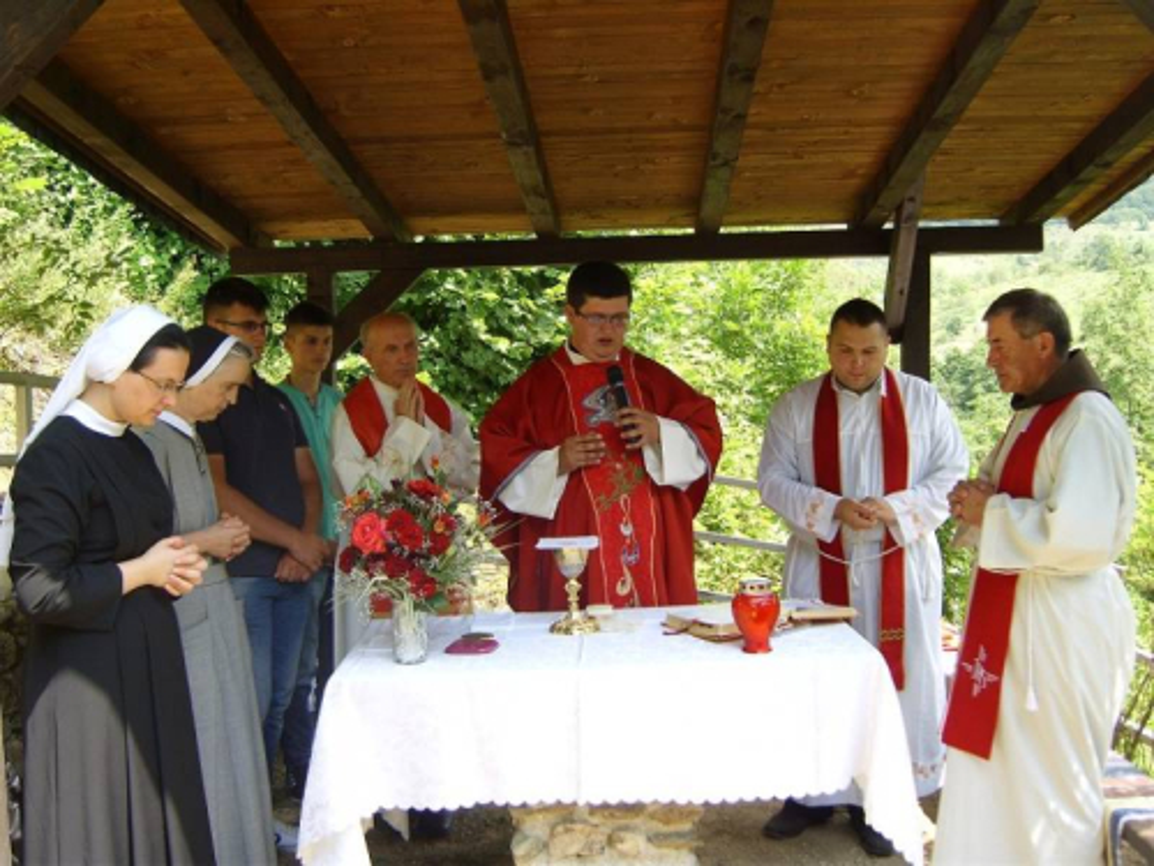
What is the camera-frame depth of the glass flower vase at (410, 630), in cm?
314.8
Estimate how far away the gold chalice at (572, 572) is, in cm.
347.1
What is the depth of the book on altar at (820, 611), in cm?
350.6
